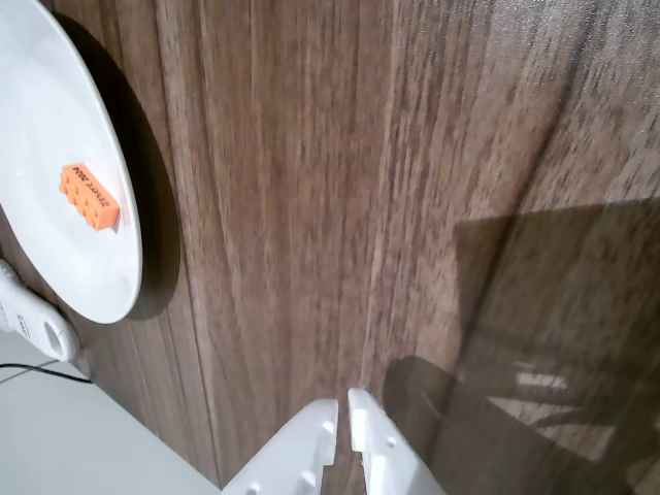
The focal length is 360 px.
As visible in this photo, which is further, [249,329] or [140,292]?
[140,292]

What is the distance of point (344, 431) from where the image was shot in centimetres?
17.1

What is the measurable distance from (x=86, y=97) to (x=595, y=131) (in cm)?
19.5

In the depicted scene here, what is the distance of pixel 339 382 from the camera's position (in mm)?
161

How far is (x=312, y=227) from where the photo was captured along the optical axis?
0.459 ft

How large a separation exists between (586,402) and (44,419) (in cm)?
51.6

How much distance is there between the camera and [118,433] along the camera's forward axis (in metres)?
0.39

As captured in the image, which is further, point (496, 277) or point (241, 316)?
point (241, 316)

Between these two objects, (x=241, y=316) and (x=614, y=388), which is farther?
(x=241, y=316)

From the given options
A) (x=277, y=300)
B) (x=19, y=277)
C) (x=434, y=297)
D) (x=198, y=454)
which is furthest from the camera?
(x=19, y=277)

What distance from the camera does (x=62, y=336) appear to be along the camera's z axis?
0.38 meters

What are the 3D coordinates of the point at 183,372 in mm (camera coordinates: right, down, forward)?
(-86, 74, 260)

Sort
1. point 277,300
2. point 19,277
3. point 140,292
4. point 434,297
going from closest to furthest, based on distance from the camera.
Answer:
point 434,297 → point 277,300 → point 140,292 → point 19,277

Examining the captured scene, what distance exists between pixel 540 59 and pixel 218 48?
0.11 metres

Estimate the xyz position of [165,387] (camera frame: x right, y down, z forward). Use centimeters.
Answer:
(-11.0, 9.4, 29.1)

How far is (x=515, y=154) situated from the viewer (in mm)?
92

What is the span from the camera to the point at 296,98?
0.407 feet

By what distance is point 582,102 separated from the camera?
0.08 m

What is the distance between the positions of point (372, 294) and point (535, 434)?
2.66 inches

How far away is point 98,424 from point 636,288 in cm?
46.9

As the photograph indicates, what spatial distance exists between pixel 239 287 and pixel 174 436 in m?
0.21

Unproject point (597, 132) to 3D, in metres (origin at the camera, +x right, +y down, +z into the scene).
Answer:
(0.067, -0.031, 0.080)

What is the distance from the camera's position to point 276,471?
0.260 ft
